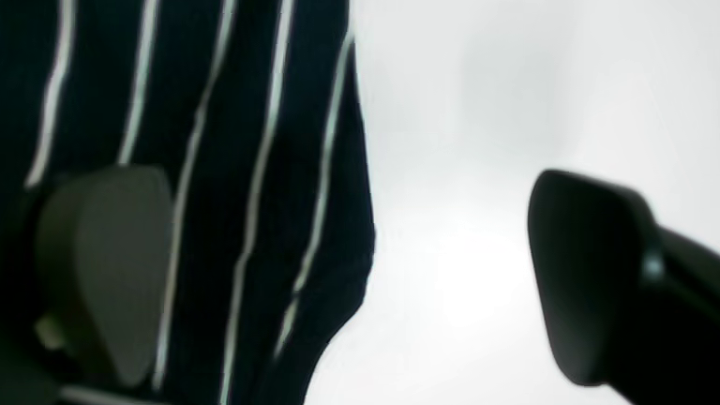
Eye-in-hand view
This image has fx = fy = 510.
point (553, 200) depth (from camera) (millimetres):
90
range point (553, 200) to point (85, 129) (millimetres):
155
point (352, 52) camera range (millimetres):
194
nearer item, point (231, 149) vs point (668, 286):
point (668, 286)
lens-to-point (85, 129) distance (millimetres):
174
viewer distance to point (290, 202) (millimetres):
186
